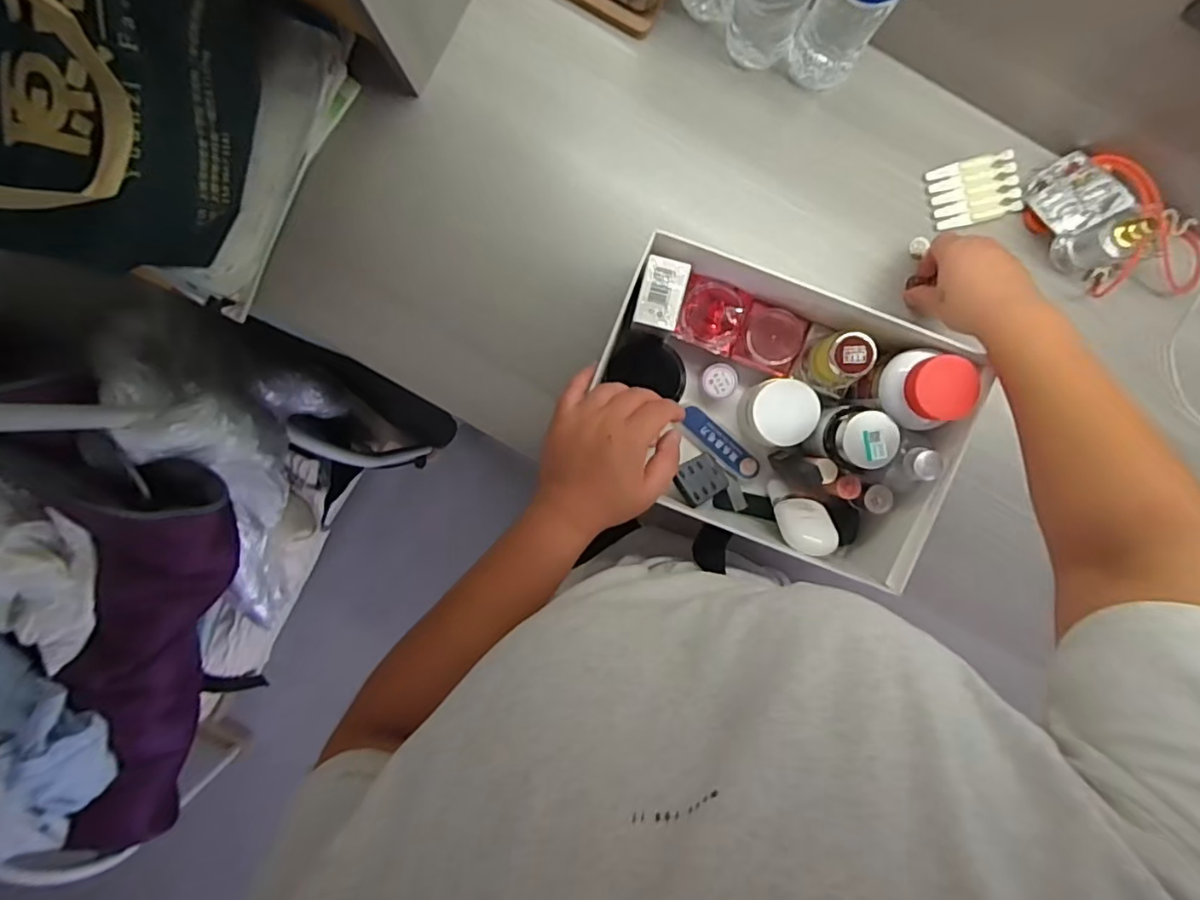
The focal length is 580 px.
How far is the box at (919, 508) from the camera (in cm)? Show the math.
Opposite edges: (605, 344), (953, 478)
Real size ≈ 33.0 cm
Apparent size = √((953 - 605)² + (478 - 344)²) = 373 px
Depth = focal length · real size / apparent size = 580 · 33.0 / 373 = 51.3 cm
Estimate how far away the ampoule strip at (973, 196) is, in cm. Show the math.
Opposite edges: (927, 203), (1020, 179)
Real size ≈ 9.1 cm
Apparent size = √((1020 - 927)² + (203 - 179)²) = 96 px
Depth = focal length · real size / apparent size = 580 · 9.1 / 96 = 55.0 cm
